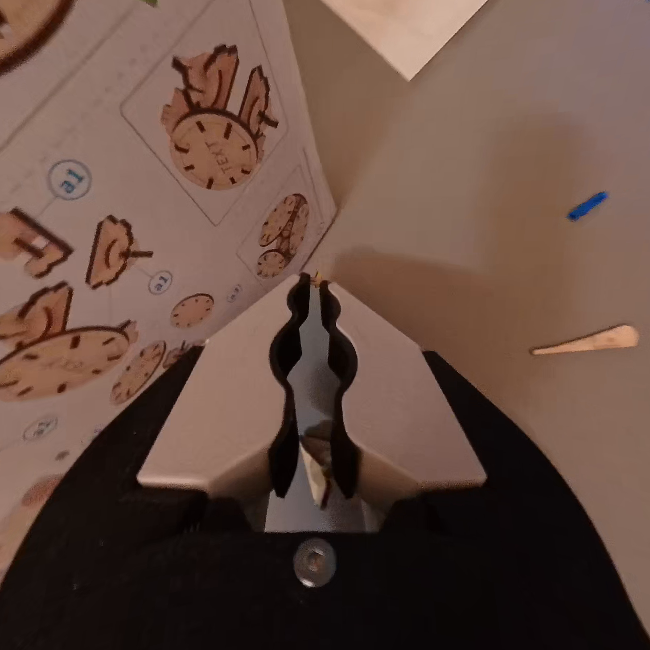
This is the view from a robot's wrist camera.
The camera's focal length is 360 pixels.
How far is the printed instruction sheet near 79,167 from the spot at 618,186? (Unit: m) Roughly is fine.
0.26 metres

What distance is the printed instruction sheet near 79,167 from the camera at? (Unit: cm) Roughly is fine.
7 centimetres

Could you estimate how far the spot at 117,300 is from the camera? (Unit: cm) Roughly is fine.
9 centimetres

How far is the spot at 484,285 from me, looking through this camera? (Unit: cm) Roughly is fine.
19 centimetres

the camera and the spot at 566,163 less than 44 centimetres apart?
yep

